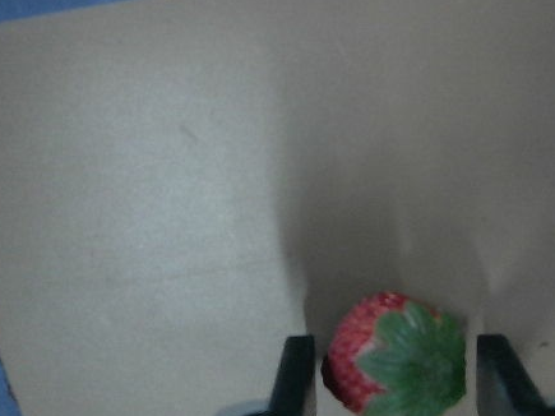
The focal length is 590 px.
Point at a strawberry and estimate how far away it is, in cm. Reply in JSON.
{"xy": [394, 359], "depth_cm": 13.0}
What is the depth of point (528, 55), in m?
0.138
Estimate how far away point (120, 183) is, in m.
0.150
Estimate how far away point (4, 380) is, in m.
0.165
